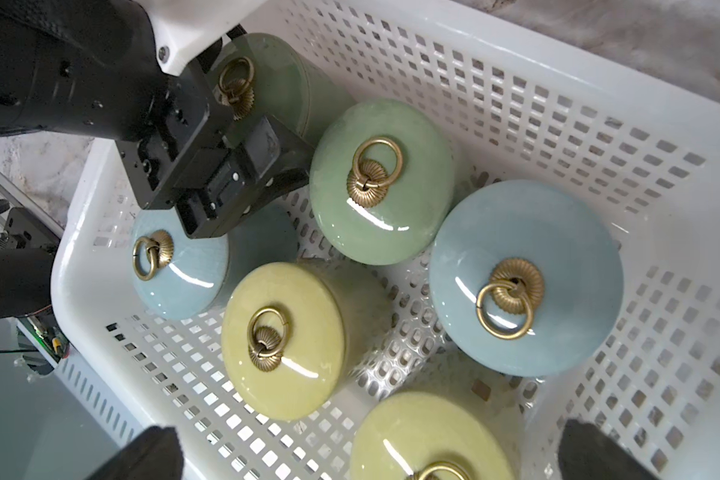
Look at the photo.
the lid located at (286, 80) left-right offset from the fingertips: 5 centimeters to the left
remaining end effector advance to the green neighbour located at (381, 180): 12 centimeters
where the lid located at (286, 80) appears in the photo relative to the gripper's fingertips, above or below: above
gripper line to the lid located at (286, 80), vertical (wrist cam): 5 centimeters up
